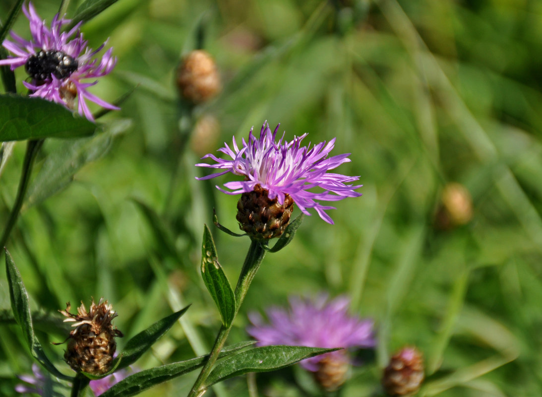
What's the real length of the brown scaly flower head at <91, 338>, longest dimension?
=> 1.8 cm.
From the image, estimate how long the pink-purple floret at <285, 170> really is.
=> 4.1 cm.
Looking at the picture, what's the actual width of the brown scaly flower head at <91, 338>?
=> 1.3 cm.
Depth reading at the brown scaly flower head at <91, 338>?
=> 18.7 cm.
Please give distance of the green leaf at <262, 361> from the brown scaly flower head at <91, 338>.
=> 4.1 cm.
